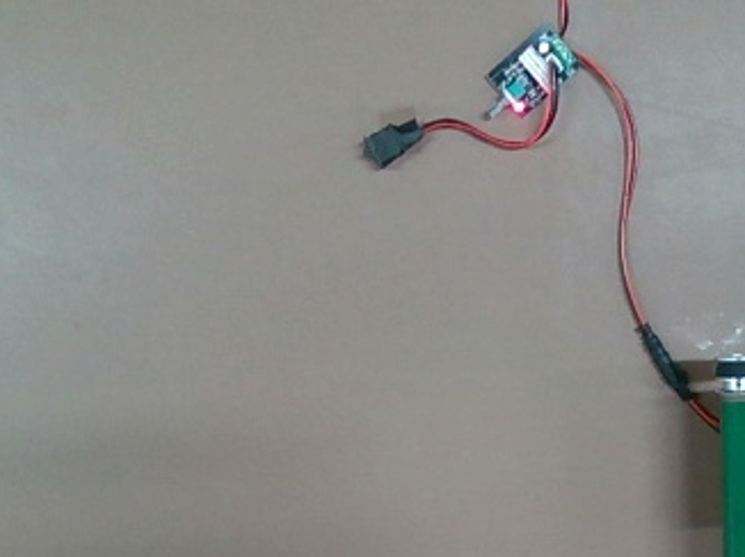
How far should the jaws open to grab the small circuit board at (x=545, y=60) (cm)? 3.4
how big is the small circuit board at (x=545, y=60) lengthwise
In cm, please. 6.2
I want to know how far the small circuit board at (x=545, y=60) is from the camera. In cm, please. 55.9
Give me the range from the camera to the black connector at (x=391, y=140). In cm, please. 56.4
